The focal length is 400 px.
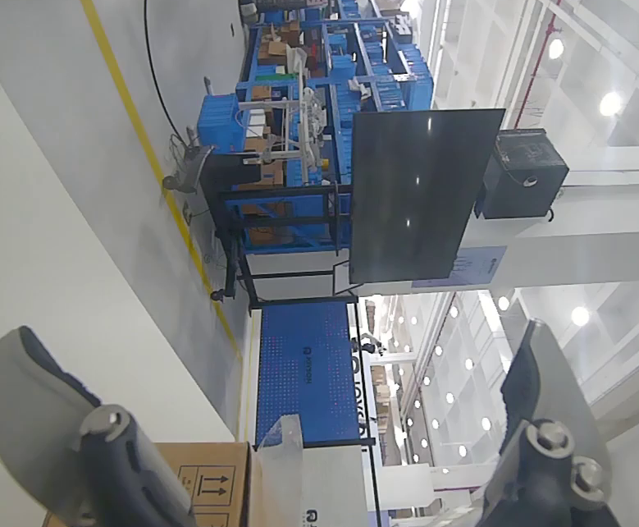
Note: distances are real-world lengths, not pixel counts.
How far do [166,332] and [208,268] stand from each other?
83.1cm

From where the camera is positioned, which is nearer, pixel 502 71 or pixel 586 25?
pixel 586 25

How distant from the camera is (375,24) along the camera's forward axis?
497.8 cm

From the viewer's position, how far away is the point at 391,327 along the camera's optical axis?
19.403 feet

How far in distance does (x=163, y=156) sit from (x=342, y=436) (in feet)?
8.007

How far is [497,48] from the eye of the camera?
17.425ft

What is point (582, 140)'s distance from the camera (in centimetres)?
444.1

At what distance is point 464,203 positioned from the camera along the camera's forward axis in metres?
2.513

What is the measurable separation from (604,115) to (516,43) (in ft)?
4.933

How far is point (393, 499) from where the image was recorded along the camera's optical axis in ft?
15.249

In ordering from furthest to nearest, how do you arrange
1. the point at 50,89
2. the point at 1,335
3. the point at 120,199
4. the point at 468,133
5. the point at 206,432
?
the point at 468,133
the point at 120,199
the point at 50,89
the point at 206,432
the point at 1,335

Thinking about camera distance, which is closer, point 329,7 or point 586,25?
point 586,25

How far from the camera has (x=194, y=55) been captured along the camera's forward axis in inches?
114.88

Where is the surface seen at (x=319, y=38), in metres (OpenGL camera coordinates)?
(0.004, 2.523, -4.683)

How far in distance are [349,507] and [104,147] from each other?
9.156 ft

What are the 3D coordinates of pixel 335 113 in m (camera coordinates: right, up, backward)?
(0.145, 1.289, -3.549)

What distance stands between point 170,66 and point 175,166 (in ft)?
1.953

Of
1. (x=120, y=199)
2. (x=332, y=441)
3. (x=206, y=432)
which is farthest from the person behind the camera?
(x=332, y=441)

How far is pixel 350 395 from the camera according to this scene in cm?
337.9

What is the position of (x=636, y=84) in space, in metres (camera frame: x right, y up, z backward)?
(3.245, 1.858, -3.936)

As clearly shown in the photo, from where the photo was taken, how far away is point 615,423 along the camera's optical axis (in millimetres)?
4550

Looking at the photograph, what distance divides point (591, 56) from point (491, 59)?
1308mm

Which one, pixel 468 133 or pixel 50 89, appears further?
pixel 468 133
